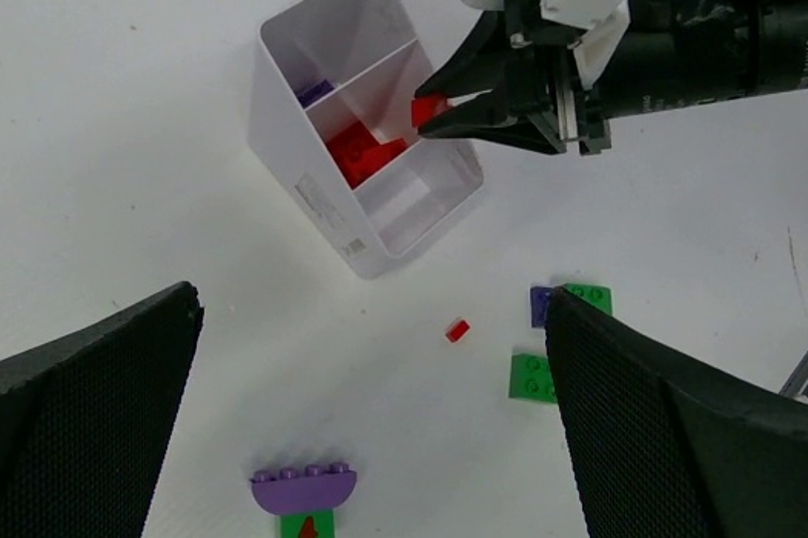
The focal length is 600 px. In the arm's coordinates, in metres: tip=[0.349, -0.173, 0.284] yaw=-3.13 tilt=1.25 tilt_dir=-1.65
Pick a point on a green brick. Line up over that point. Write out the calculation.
Green brick: pixel (300, 531)
Spot straight below the gripper: (271, 389)
Error right in the picture ≈ 0.021 m
Error up in the picture ≈ -0.082 m
Picture right, in the arm's axes = (cos(yaw), sin(yaw)) = (cos(-3.13), sin(-3.13)) = (-1.000, -0.012)
Picture up, in the arm's axes = (-sin(yaw), cos(yaw)) = (0.012, -1.000)
Move = error right × picture right + error up × picture up = 0.021 × (-1.000, -0.012) + (-0.082) × (0.012, -1.000) = (-0.022, 0.082) m
Target = tip + move = (0.349, -0.173) + (-0.022, 0.082) = (0.327, -0.091) m
Distance to move = √((-0.022)² + 0.082²) = 0.085 m
Lined up to begin with (within 0.02 m)? 0.085 ≥ 0.02, so no
